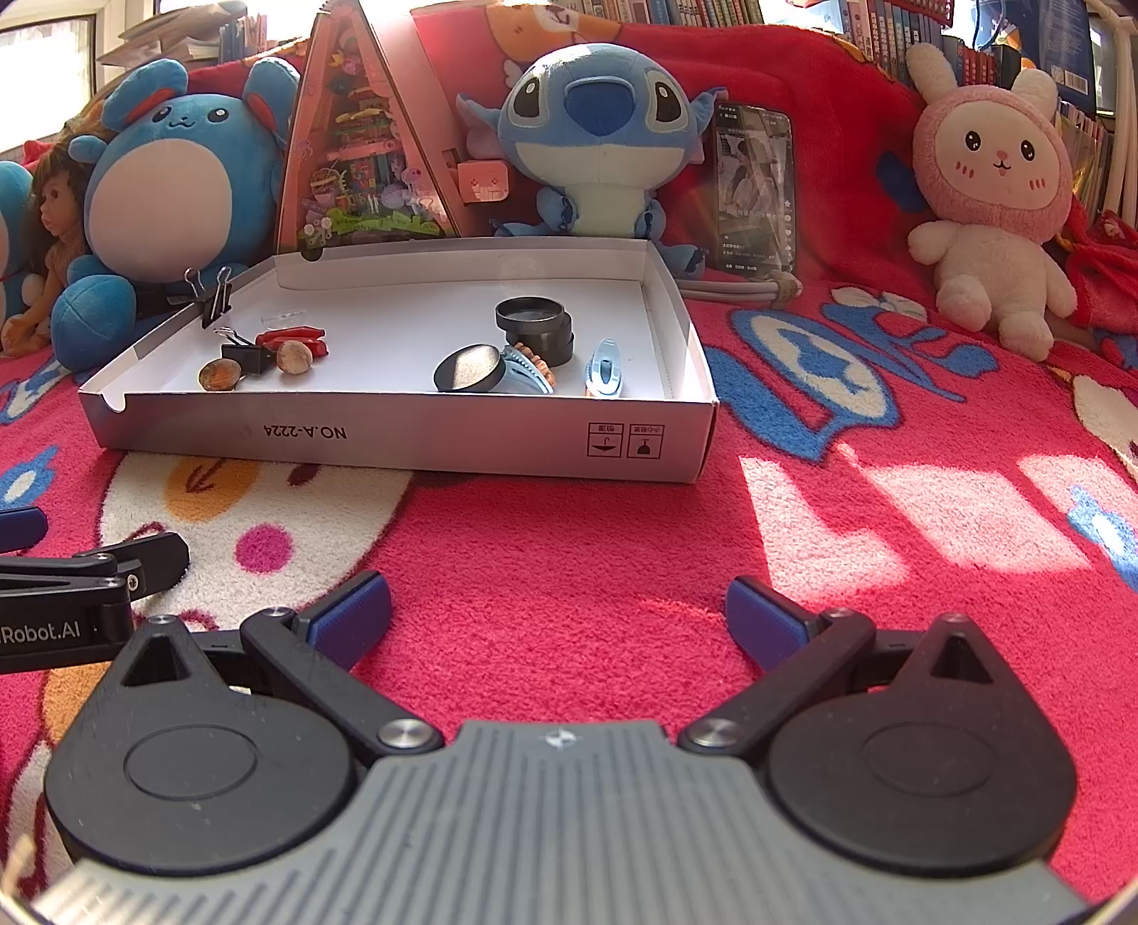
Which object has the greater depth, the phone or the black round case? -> The phone
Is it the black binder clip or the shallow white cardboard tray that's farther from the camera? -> The black binder clip
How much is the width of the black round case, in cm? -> 4.3 cm
